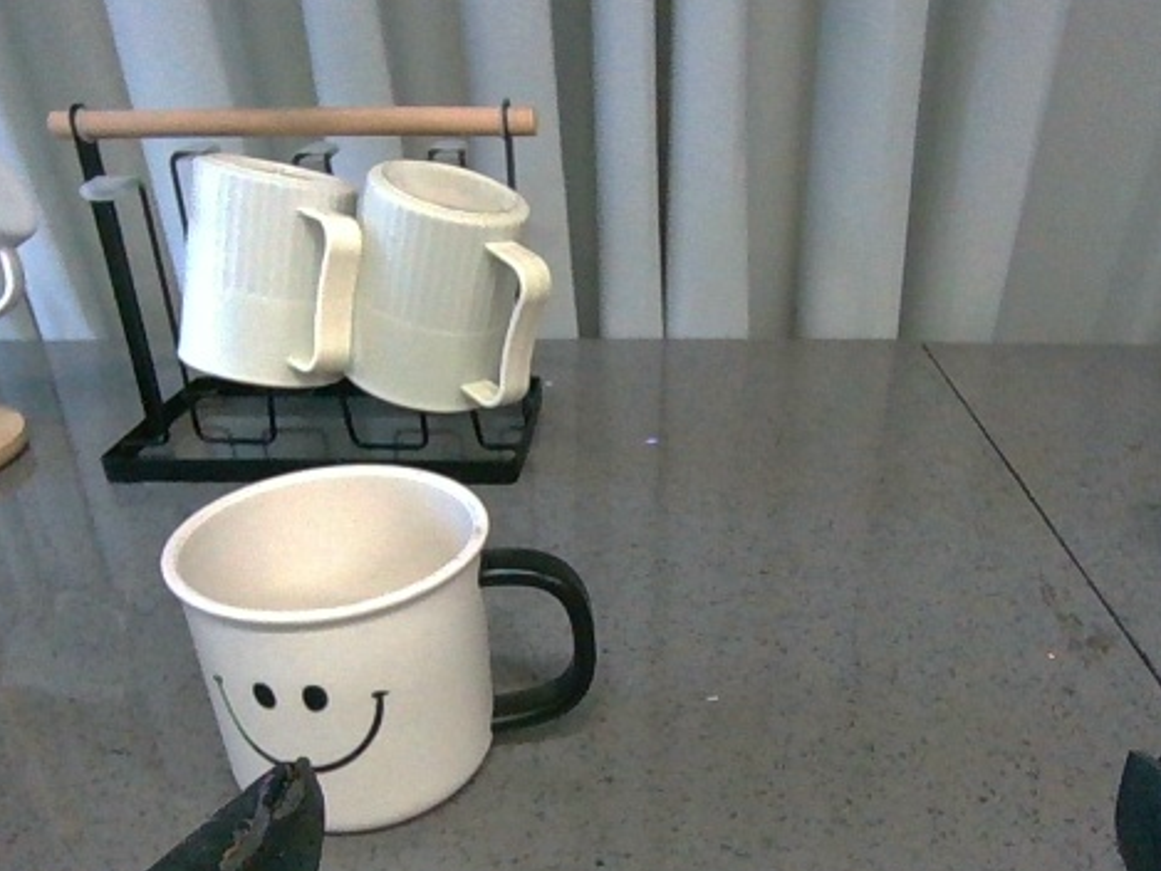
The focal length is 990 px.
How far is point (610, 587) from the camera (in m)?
0.438
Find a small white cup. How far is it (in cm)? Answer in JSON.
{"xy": [271, 243], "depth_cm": 45.8}
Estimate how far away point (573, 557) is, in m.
0.463
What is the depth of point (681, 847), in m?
0.304
